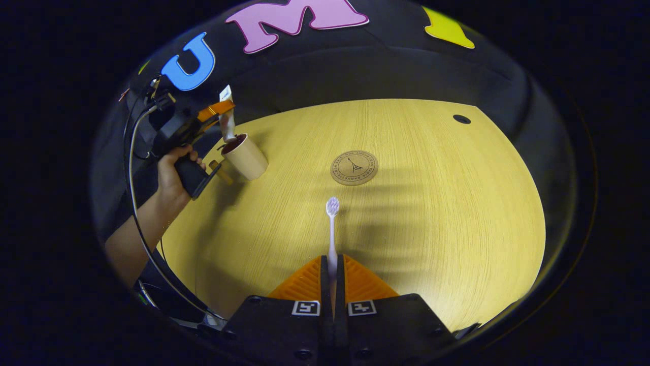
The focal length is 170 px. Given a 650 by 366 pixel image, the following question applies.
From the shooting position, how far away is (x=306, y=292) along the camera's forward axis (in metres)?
0.08

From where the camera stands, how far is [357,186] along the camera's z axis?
0.932 ft

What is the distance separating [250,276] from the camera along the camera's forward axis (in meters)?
0.23

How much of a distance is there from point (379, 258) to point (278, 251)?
16.1cm

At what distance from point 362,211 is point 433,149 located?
0.21m

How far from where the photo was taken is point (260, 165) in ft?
1.22

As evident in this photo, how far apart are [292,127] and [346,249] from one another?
1.469 ft

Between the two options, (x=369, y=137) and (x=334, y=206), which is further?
(x=369, y=137)

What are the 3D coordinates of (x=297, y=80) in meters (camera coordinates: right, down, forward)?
(-0.094, -0.403, 0.424)

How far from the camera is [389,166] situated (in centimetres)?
28.9

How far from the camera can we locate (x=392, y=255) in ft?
0.64

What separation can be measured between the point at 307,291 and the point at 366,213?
7.15 inches

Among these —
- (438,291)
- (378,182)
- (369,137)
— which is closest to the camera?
(438,291)

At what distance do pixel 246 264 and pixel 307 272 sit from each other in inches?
8.10

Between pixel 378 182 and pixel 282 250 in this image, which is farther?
pixel 378 182

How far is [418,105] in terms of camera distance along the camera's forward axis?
0.39m

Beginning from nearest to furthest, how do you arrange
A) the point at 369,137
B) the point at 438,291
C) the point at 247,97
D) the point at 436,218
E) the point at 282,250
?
the point at 438,291 → the point at 436,218 → the point at 282,250 → the point at 369,137 → the point at 247,97

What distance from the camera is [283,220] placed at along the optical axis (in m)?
0.28

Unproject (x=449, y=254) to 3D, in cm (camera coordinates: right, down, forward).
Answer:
(17.5, 10.7, 16.2)

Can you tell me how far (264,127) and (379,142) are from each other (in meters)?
0.45

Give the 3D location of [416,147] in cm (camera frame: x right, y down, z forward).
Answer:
(19.1, -9.6, 29.8)

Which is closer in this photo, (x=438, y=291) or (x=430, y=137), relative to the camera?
(x=438, y=291)

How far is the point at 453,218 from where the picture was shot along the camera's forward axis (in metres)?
0.19
